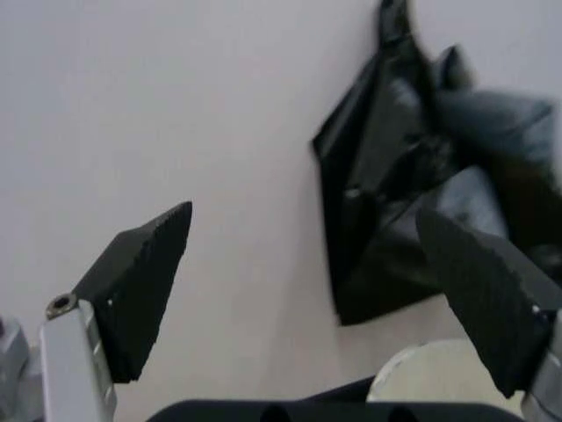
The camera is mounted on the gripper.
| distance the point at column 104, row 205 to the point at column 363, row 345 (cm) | 50 |
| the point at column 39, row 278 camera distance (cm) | 45 |
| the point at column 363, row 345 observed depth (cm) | 56 |
